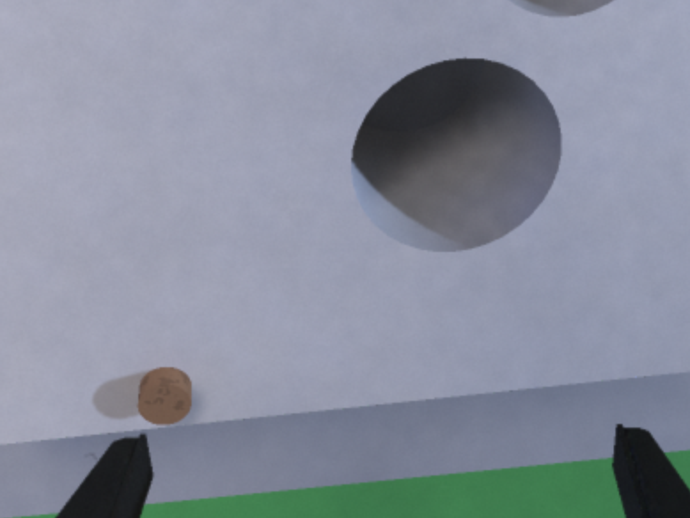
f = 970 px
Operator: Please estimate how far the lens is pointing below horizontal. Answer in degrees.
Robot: 57
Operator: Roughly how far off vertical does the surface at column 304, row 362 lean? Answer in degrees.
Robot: 90
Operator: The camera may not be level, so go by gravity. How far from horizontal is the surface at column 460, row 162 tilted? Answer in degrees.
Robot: 90
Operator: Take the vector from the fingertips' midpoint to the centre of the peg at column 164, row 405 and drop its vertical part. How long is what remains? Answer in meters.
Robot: 0.062
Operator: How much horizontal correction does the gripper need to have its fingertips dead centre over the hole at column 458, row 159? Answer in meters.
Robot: 0.030
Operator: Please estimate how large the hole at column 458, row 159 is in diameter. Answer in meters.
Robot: 0.047
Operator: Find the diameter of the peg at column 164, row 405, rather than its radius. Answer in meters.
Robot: 0.012
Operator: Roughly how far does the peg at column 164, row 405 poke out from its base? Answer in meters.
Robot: 0.006
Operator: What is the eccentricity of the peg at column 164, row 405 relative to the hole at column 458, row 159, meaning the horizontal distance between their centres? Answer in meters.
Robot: 0.085
